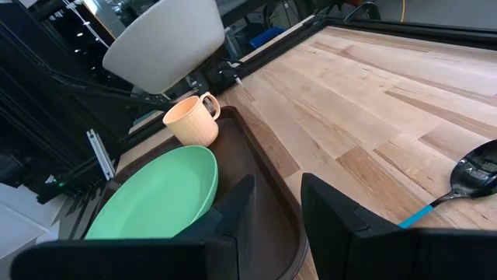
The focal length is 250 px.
Operator: Along the line the hand is pointing, how far ahead of the fingertips does the brown tray at x=272, y=233 lie in centimeters?
Robot: ~14.9 cm
Operator: How far away along the pointing direction is the cup at x=189, y=120 from the gripper fingertips in centimeters?
Robot: ~36.9 cm
Operator: need the TCP aimed at the brown tray at x=272, y=233, camera frame up or down?
Robot: down
Operator: how much do we shift the wrist sideways to center the fingers on the cup at x=189, y=120
(in centimeters)
Robot: left: 13.3 cm
